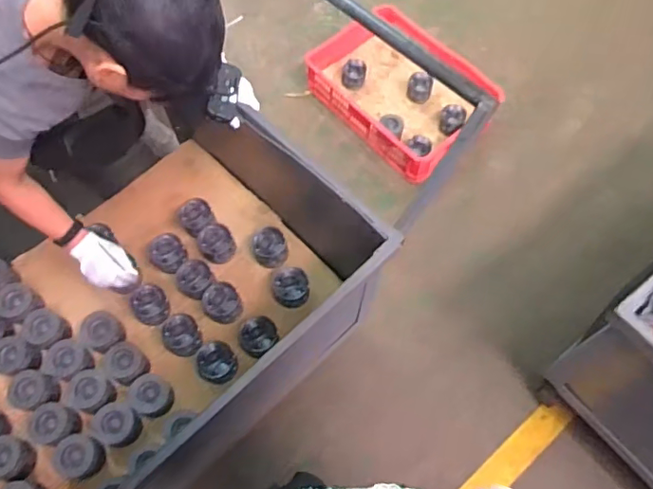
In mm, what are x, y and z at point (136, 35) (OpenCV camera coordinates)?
(-245, -269, 691)

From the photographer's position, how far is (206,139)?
5.120 feet

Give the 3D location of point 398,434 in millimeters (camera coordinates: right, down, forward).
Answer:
(199, 530, 1506)

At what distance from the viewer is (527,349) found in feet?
4.890

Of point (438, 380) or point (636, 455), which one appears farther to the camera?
point (438, 380)

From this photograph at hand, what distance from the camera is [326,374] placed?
152.8 cm

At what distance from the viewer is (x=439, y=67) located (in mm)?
948

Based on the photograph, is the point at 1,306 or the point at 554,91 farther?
the point at 554,91

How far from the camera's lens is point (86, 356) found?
1.220 meters

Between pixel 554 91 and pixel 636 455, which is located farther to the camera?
pixel 554 91

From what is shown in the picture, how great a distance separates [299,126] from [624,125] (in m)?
1.216

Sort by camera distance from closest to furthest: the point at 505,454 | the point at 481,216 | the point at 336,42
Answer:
the point at 505,454 → the point at 481,216 → the point at 336,42

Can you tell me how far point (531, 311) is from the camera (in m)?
1.535

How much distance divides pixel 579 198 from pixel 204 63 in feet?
4.896

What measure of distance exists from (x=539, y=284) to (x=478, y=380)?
34.9 centimetres

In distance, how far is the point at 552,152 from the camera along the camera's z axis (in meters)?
1.931

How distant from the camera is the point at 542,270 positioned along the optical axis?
5.413 ft

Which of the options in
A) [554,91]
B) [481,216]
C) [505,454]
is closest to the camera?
[505,454]

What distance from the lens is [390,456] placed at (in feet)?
4.893

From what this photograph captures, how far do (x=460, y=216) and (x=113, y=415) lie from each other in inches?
44.95

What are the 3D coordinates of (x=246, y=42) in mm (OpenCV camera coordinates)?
(-316, -797, 2119)

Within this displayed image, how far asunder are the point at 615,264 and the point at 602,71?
3.362 ft

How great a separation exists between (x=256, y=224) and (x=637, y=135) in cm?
148.0
